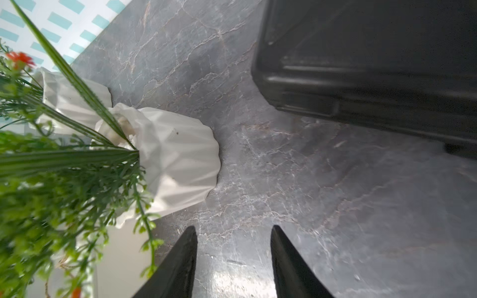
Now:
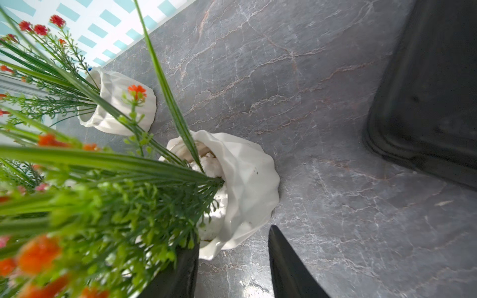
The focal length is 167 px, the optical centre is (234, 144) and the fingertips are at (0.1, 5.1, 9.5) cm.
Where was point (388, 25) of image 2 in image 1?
out of view
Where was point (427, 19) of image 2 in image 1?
out of view
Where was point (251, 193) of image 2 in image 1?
[170, 150]
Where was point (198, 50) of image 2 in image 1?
[143, 41]
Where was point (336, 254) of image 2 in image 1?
[264, 209]
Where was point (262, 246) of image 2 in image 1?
[208, 216]
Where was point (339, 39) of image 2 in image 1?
[255, 12]
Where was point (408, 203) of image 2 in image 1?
[314, 150]
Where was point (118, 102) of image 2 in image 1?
[66, 100]
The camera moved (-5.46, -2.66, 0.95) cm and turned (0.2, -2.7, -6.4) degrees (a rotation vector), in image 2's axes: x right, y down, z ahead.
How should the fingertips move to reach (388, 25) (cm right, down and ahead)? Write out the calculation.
In image 1: out of view, so can't triangulate
Estimated depth ≈ 13.4 cm
Right of the camera ≈ 12.4 cm
Down from the camera ≈ -8.9 cm
Offset = (right, down, depth) − fingertips = (12.4, -8.9, 13.4) − (0.1, 5.1, 9.5) = (12.3, -14.0, 3.9) cm
Would closing now pinch that exact spot? no
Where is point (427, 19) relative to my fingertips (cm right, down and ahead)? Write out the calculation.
In image 1: out of view, so can't triangulate
Estimated depth ≈ 7.7 cm
Right of the camera ≈ 8.9 cm
Down from the camera ≈ -5.4 cm
Offset = (right, down, depth) − fingertips = (8.9, -5.4, 7.7) − (0.1, 5.1, 9.5) = (8.8, -10.5, -1.8) cm
Would closing now pinch that exact spot? no
